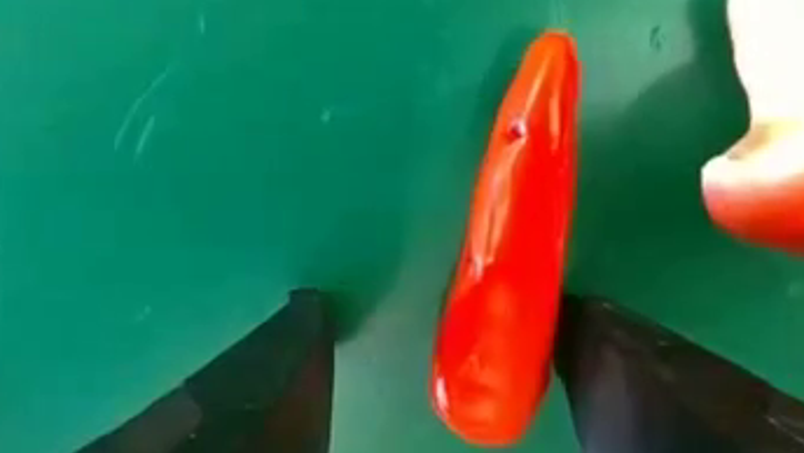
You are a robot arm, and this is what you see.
measured fingertip distance to the red chili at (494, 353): 1.2 centimetres
